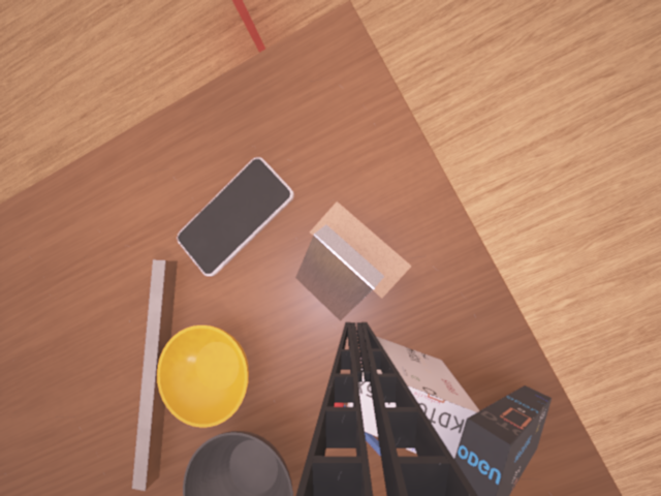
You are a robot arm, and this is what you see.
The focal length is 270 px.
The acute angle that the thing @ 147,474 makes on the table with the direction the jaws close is 87 deg.
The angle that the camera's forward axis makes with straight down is 10 deg.
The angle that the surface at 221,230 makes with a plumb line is 90 deg.
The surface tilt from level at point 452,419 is 0 deg.
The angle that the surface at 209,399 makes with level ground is 42 deg.
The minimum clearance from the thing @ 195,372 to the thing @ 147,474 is 0.017 m.
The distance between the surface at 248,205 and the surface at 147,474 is 0.327 m.
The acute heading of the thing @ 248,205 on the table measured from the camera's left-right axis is 43 deg.
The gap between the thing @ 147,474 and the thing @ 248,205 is 0.019 m.
